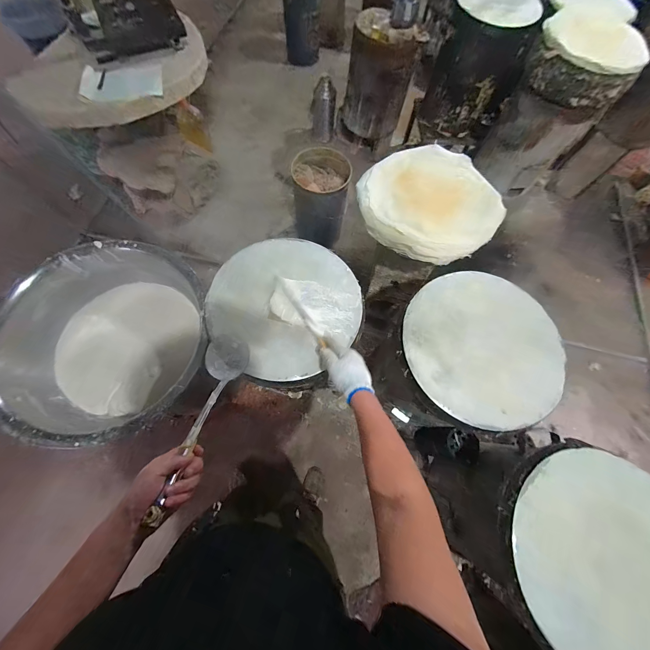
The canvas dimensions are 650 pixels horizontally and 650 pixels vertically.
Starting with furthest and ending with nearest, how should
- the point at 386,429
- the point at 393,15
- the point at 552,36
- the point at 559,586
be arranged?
1. the point at 393,15
2. the point at 552,36
3. the point at 559,586
4. the point at 386,429

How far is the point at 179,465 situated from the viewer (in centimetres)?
38.6

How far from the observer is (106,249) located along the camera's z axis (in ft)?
2.698

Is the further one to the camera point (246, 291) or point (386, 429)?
point (246, 291)

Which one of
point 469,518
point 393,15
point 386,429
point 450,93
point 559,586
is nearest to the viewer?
point 386,429

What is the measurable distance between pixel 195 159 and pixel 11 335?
1.326 m

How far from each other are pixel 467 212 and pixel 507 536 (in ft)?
2.486

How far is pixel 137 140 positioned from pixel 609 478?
2.147 m

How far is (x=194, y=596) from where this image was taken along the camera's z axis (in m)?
0.427

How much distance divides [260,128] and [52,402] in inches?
84.92

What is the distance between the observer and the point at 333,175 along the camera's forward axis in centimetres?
144.9

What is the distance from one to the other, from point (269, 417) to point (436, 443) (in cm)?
81.8

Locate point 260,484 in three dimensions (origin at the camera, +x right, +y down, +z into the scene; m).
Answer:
(-0.300, 0.746, 1.282)

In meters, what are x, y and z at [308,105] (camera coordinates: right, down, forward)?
(-0.121, -1.629, 2.036)

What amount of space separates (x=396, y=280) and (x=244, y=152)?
1794mm

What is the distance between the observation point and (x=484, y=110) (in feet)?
5.387

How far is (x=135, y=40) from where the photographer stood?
1163mm

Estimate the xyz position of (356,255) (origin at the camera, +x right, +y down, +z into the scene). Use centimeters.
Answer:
(21.7, -48.2, 189.8)

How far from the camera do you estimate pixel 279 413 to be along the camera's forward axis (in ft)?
4.571

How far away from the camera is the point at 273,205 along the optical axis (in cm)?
188.4

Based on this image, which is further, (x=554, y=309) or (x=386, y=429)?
(x=554, y=309)

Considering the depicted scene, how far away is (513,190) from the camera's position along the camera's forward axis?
1.602m

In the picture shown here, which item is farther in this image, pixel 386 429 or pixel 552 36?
pixel 552 36
